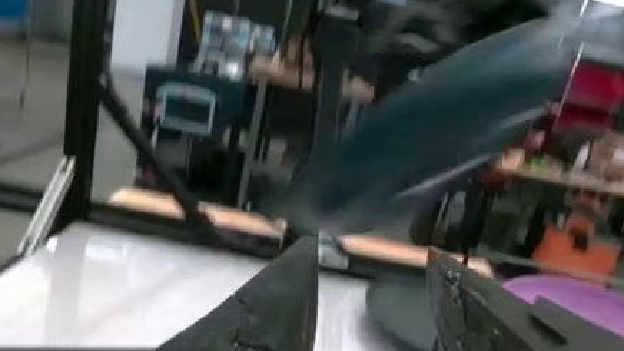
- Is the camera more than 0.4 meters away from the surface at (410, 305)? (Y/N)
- Y
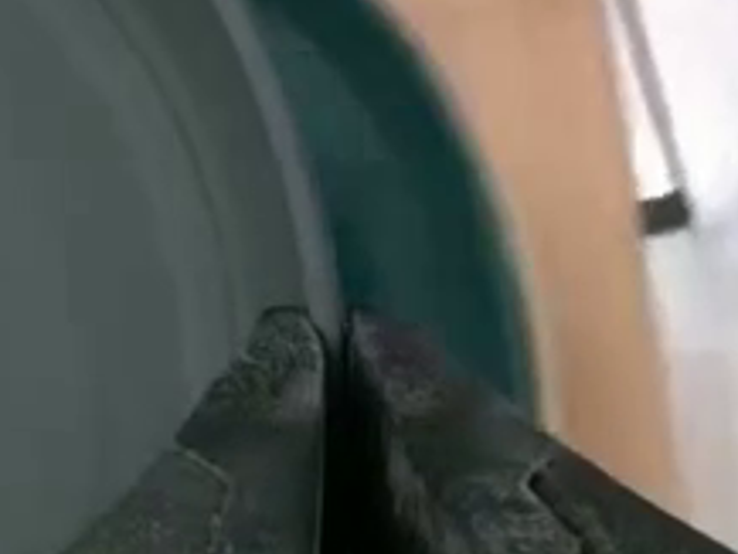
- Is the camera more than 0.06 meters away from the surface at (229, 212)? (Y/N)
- Y
